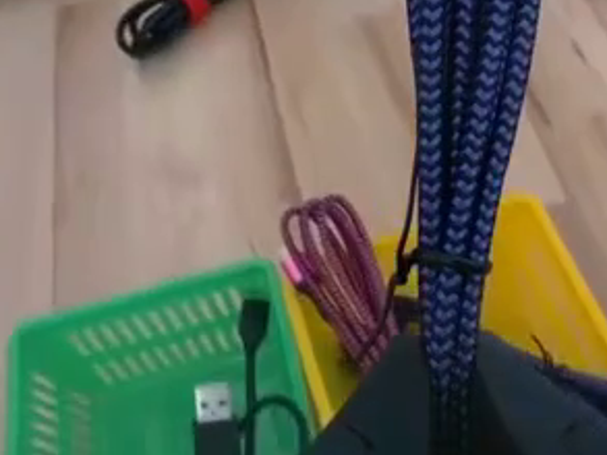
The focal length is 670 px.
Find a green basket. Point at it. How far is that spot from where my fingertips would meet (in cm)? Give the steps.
Where the fingertips would meet: at (437, 363), depth ~ 10.9 cm
Green basket: at (112, 358), depth ~ 29.8 cm
Forward = object depth - fingertip depth = 29.8 - 10.9 = 18.9 cm
Right of the fingertips ~ -12.6 cm
Down from the fingertips ~ 3.0 cm
Distance = sqrt(forward**2 + right**2 + down**2) = sqrt(18.9**2 + (-12.6)**2 + 3.0**2) = 22.9 cm
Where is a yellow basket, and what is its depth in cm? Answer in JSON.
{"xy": [539, 305], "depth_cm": 29.1}
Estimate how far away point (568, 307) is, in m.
0.269
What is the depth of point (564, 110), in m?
0.383
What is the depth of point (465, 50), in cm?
9.5
